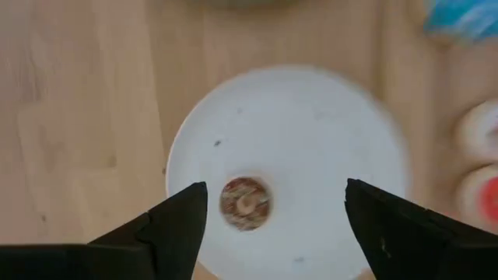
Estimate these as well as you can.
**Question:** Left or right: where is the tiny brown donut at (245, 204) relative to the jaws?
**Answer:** left

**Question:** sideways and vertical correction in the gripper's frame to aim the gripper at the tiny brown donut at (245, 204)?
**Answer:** left by 16 mm; down by 73 mm

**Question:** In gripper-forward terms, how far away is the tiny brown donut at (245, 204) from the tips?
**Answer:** around 96 mm

